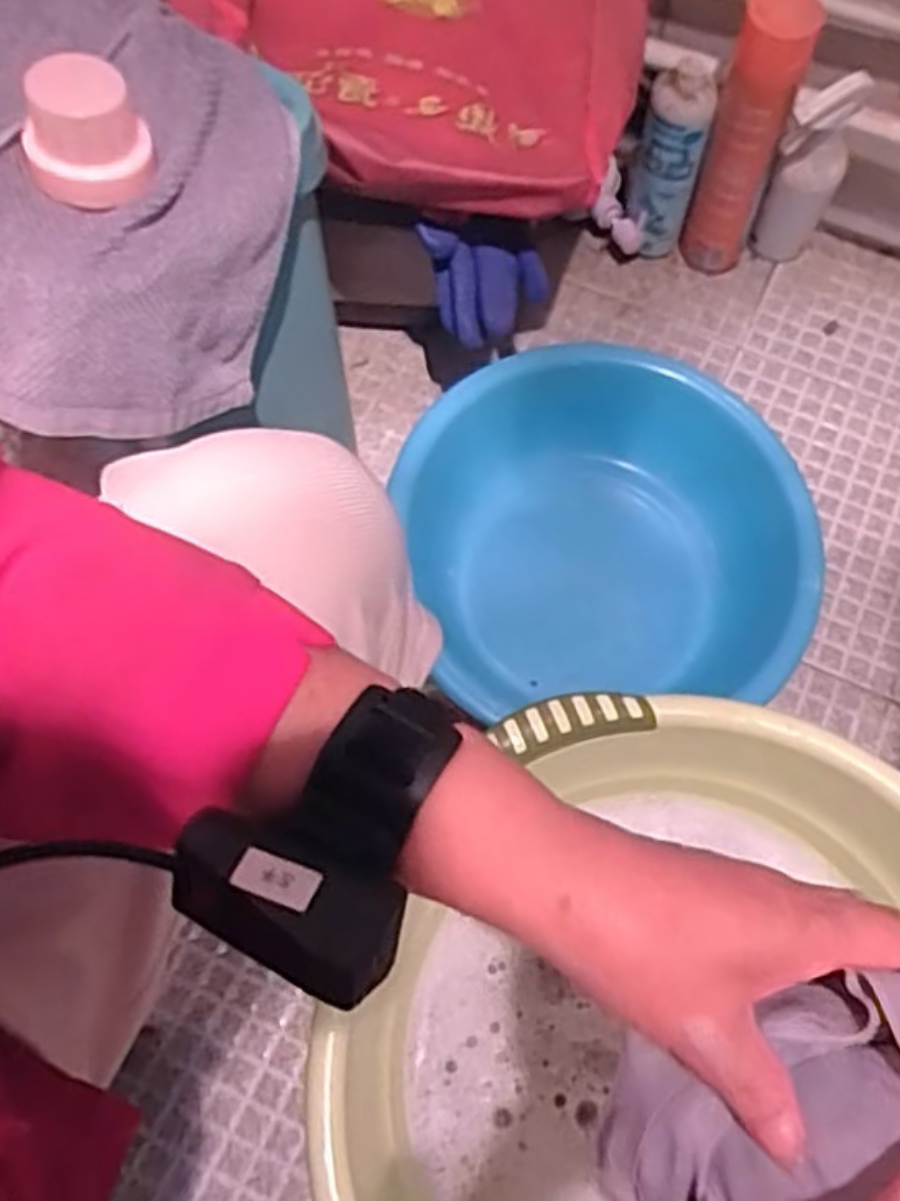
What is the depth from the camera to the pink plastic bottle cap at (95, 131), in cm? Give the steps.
Edges: (86, 53), (86, 210)
True size parallel to the image plane ≈ 7.9 cm
Size in pixels = 210 − 53 = 157 px
Focal length ≈ 950 px
Depth = focal length × true size ÷ size in pixels = 950 × 7.9 ÷ 157 = 47.8 cm
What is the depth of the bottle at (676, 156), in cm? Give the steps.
Edges: (694, 55), (641, 257)
True size parallel to the image plane ≈ 20.0 cm
Size in pixels = √((694 − 641)² + (257 − 55)²) = 209 px
Depth = focal length × true size ÷ size in pixels = 950 × 20.0 ÷ 209 = 90.9 cm
